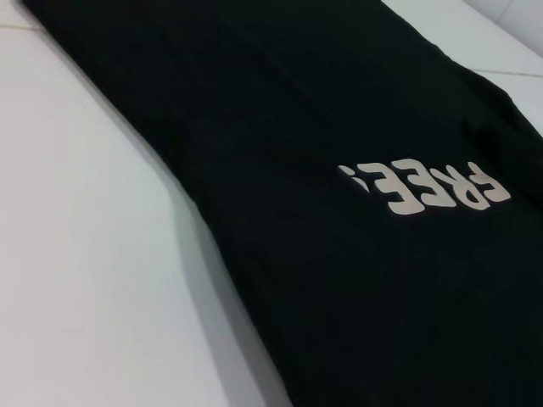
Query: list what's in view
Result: A piece of dark printed fabric lying on a pale surface with thin seam lines.
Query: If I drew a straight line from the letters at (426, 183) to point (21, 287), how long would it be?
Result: 29.8 centimetres
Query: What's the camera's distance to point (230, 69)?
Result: 41.5 centimetres
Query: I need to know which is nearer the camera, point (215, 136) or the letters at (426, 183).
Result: Point (215, 136)
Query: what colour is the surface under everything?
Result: It's white or off-white.
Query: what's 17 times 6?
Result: 102
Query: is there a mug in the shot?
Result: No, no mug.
